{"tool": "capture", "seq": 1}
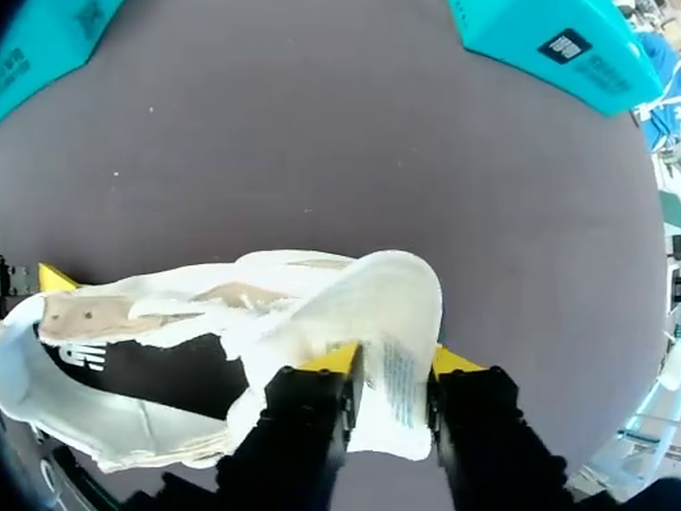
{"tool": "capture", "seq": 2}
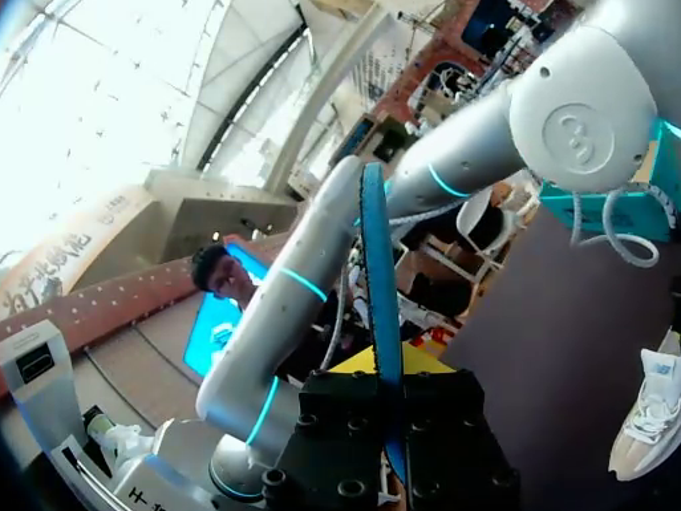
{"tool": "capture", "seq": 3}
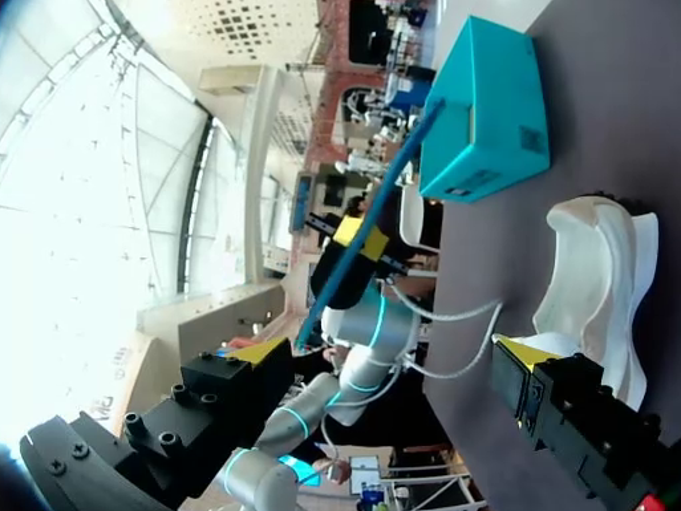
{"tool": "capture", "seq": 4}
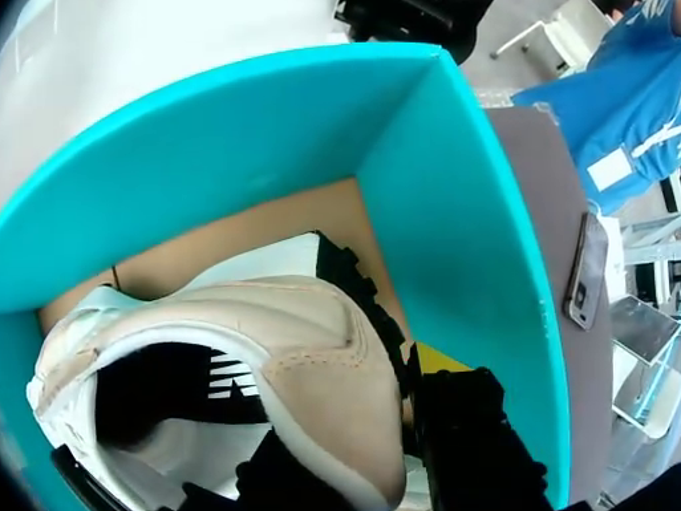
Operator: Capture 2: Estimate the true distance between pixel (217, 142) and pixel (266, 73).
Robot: Around 221.2 cm, point to point.
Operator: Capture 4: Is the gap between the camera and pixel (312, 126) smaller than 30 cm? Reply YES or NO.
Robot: YES
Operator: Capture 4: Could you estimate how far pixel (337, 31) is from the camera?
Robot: I'd estimate 104.4 cm.
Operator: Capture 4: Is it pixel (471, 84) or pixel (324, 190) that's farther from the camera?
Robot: Pixel (471, 84), it's more distant.
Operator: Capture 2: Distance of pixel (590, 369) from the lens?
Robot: Roughly 31.8 cm from the viewpoint.
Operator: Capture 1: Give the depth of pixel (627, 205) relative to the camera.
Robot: Approximately 27.0 cm.
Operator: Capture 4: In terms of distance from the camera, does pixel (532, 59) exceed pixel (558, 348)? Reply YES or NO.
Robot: YES
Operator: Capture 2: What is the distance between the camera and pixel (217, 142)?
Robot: About 642.8 cm.
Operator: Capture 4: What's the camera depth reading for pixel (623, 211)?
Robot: Around 128.0 cm.
